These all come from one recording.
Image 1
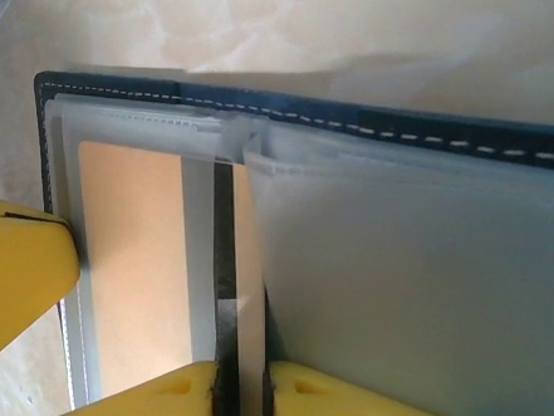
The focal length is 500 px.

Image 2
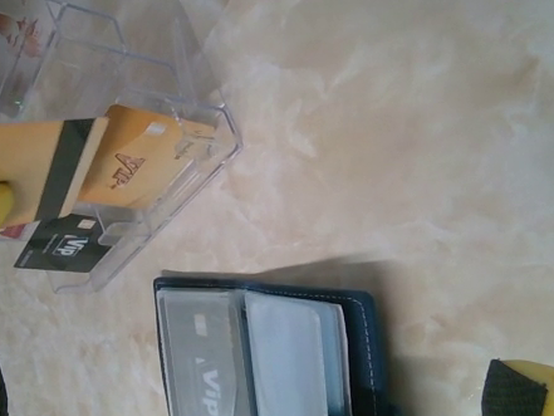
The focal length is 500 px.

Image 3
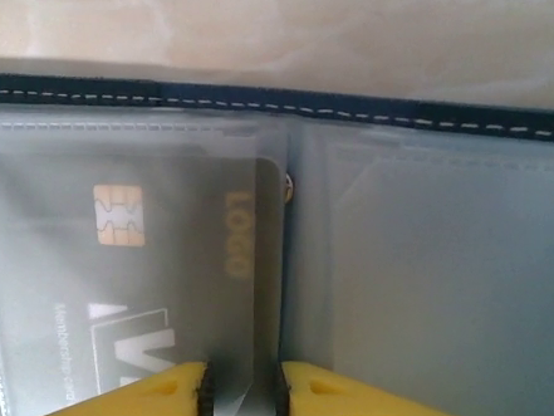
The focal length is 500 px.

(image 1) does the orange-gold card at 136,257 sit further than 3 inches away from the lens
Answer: yes
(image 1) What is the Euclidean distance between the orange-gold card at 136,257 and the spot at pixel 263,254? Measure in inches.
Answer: around 1.6 inches
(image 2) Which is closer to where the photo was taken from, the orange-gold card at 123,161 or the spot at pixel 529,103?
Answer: the spot at pixel 529,103
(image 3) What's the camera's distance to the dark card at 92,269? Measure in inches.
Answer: around 3.4 inches
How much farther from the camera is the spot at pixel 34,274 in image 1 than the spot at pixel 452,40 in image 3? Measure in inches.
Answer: 1.1 inches
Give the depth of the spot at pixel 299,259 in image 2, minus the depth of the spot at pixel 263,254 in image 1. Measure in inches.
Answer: 5.2 inches
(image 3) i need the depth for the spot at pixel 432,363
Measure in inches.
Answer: around 3.5 inches
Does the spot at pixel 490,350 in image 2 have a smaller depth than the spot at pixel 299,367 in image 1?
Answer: no
